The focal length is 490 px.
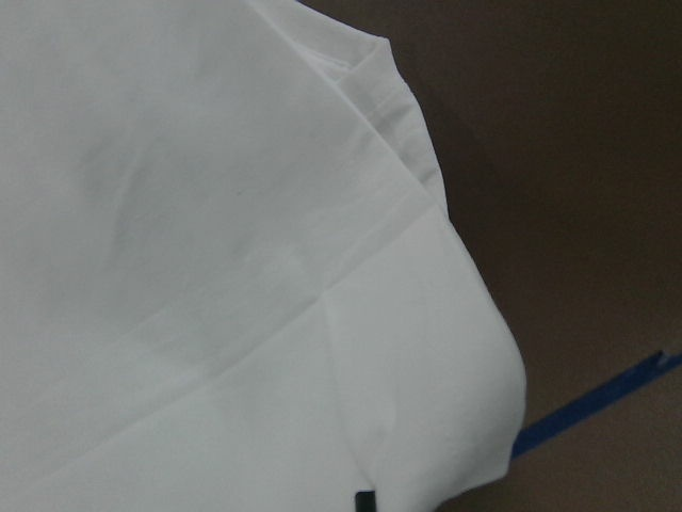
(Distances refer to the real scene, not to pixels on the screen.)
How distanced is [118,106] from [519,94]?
0.629 ft

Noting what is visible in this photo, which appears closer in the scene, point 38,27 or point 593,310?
point 593,310

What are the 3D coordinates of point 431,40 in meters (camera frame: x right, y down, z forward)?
(0.041, -0.099, 0.226)

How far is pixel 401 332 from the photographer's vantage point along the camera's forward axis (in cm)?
22.7

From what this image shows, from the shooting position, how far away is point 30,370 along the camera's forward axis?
255 millimetres

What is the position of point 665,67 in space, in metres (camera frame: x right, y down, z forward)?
(0.142, -0.082, 0.216)

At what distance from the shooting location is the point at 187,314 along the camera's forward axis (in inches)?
9.49

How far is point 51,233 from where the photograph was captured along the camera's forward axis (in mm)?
250

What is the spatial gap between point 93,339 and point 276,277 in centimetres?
10.0

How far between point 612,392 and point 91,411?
0.251 m

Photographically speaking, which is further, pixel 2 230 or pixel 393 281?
pixel 2 230

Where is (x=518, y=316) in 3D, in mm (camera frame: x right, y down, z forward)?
(81, 28, 227)

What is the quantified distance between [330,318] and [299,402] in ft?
0.142

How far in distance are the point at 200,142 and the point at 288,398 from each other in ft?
0.428

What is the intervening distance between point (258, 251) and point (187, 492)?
122 millimetres

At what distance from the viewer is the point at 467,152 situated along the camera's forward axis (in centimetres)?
22.7

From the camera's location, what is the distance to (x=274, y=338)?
23.8cm

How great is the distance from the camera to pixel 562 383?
22.6cm

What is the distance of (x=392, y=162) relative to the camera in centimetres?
22.9

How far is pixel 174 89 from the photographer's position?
23.9cm
